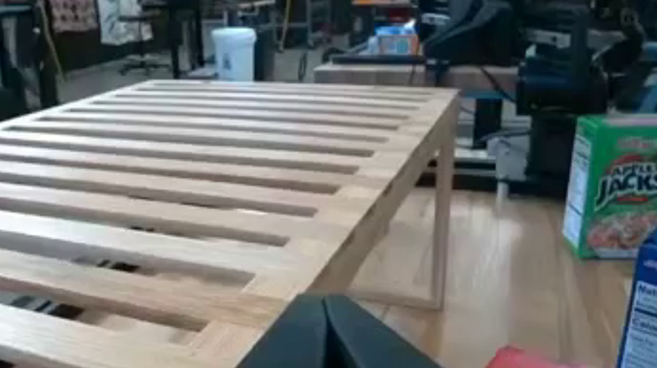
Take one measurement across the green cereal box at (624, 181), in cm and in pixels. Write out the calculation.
Actual span ≈ 12.7 cm
Edges: (614, 257), (633, 116)
Apparent span = √((633 − 614)² + (257 − 116)²) = 142 px
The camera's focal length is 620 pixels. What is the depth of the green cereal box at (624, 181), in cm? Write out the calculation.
Distance = focal length × actual span / apparent span = 620 × 12.7 / 142 = 55.5 cm
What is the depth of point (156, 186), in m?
0.236
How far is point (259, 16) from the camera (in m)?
4.833
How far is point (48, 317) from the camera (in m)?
0.144
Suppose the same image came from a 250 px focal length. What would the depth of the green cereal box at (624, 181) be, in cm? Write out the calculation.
Distance = focal length × actual span / apparent span = 250 × 12.7 / 142 = 22.4 cm
